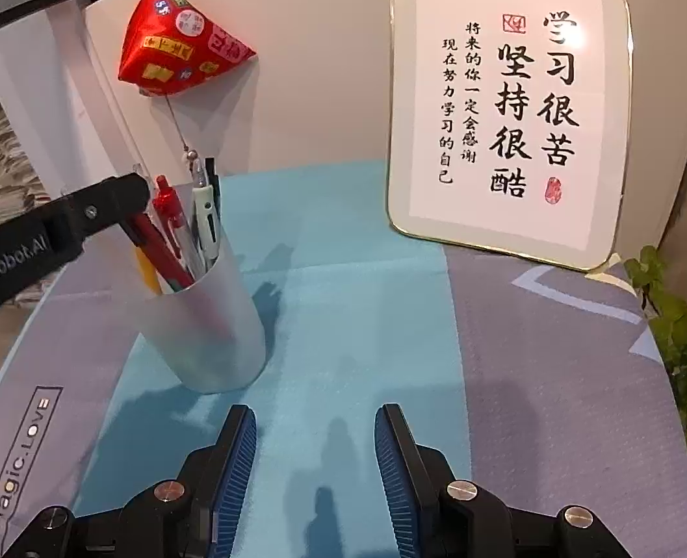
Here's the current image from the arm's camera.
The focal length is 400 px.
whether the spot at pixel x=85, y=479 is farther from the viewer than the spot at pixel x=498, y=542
yes
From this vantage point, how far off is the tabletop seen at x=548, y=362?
0.231 m
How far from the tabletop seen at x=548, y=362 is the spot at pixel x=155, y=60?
0.545 m
